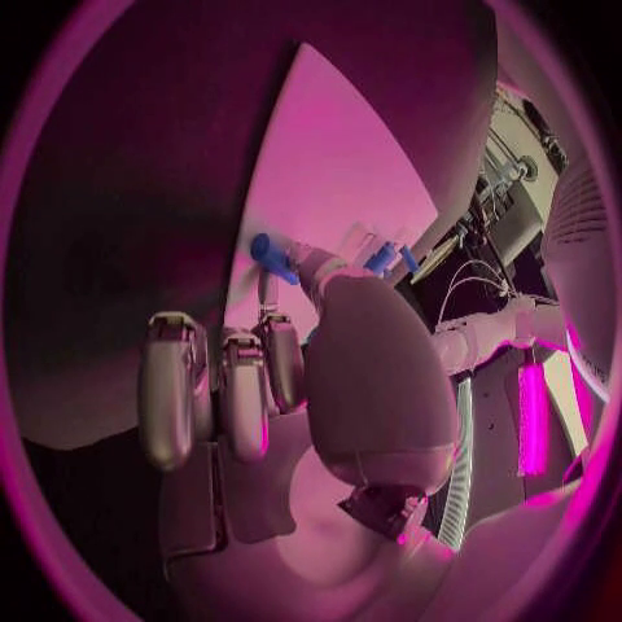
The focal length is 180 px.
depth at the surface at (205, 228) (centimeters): 8.0
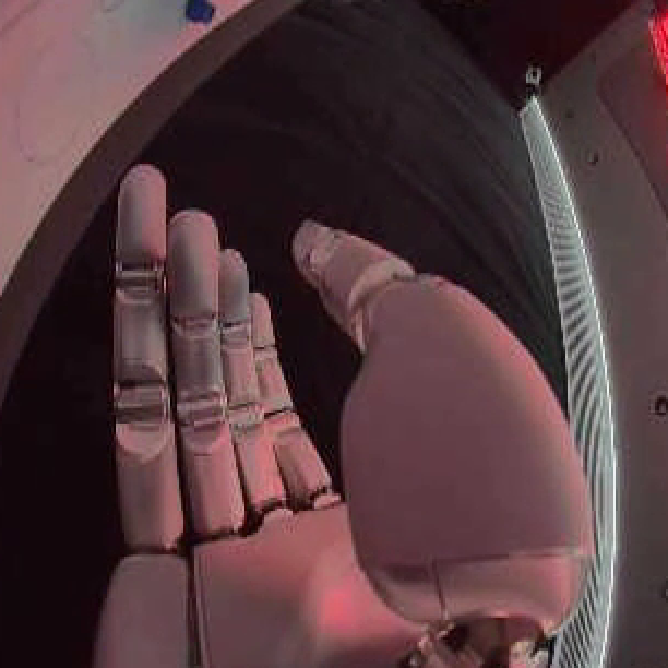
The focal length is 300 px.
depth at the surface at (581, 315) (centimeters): 152.6
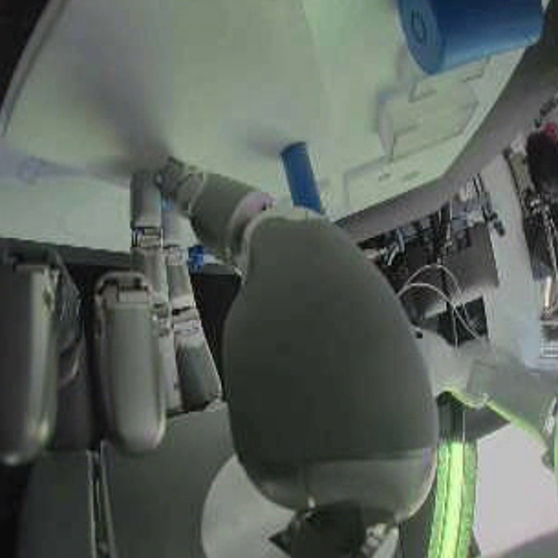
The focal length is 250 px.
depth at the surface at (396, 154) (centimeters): 16.6
